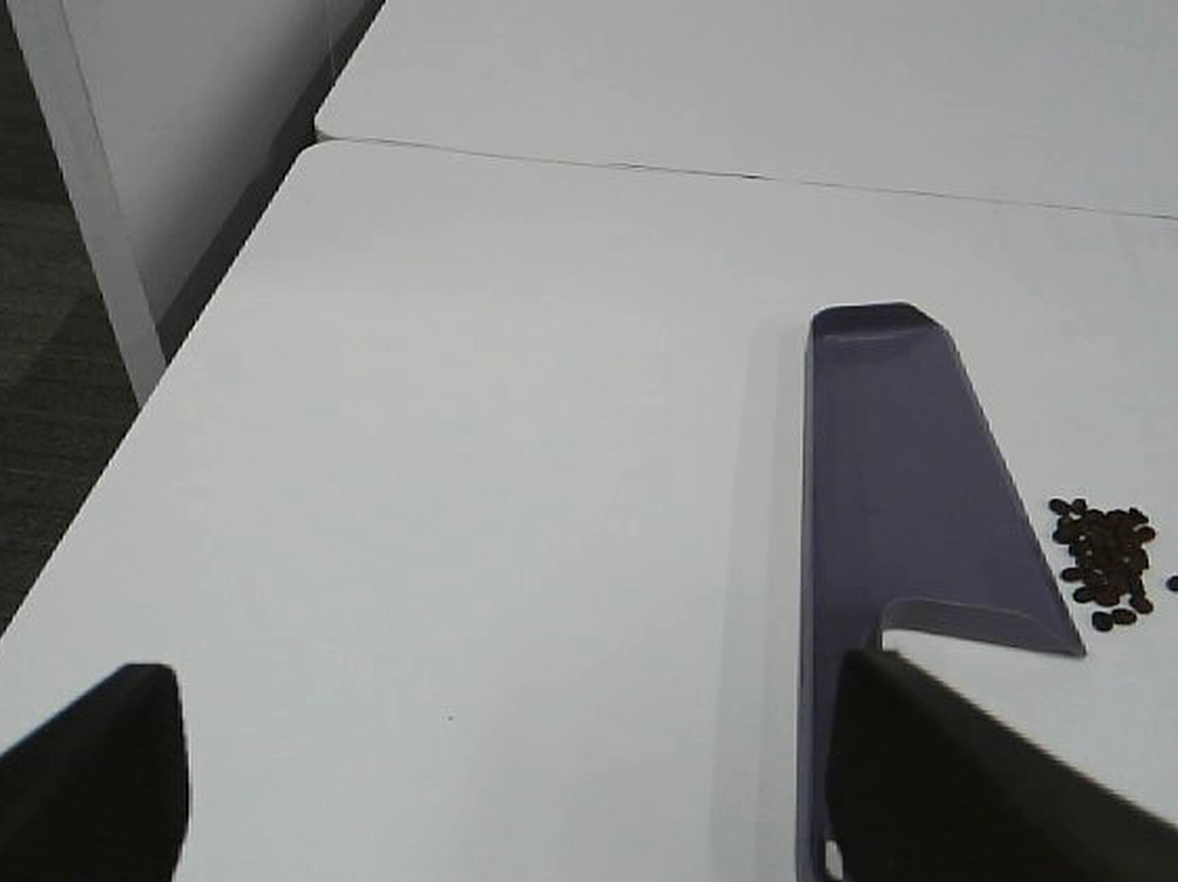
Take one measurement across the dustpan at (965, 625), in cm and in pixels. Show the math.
True size ≈ 12.4 cm
Opposite edges: (802, 622), (1077, 628)
Size in pixels = √((1077 - 802)² + (628 - 622)²) = 275 px
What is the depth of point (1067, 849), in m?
0.078
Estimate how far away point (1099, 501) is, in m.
0.525
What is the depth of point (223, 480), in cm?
51.7
